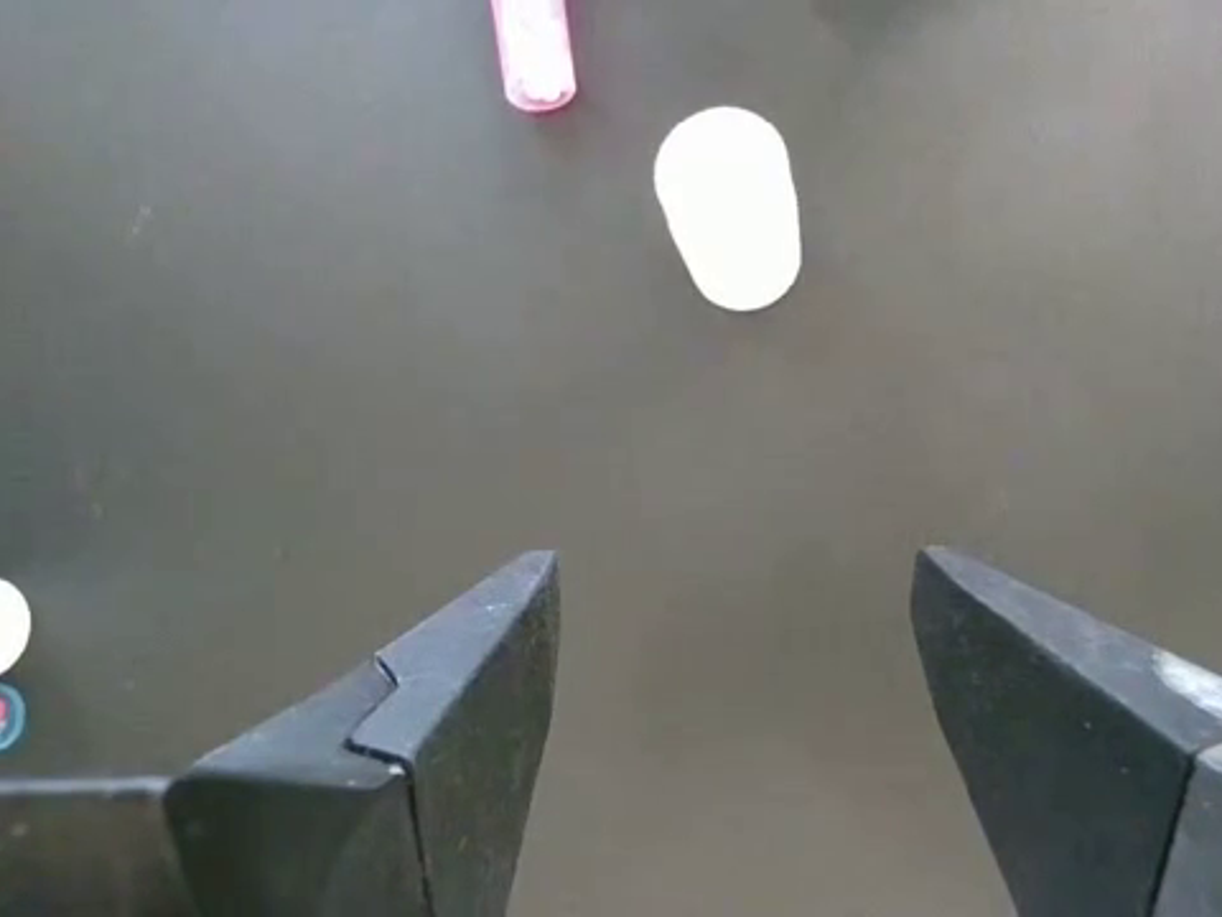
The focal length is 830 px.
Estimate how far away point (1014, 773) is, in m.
0.085
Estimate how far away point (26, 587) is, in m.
0.282
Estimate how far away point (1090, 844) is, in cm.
7.3
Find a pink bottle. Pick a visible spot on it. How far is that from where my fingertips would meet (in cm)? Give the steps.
Where the fingertips would meet: pixel (761, 601), depth ≈ 10.9 cm
Pink bottle: pixel (525, 75), depth ≈ 25.7 cm
Ahead = object depth - fingertip depth = 25.7 - 10.9 = 14.8 cm
Right of the fingertips ≈ -5.9 cm
Down from the fingertips ≈ -13.8 cm
Straight-line distance = √(ahead² + right² + down²) = √(14.8² + (-5.9)² + (-13.8)²) = 21.1 cm
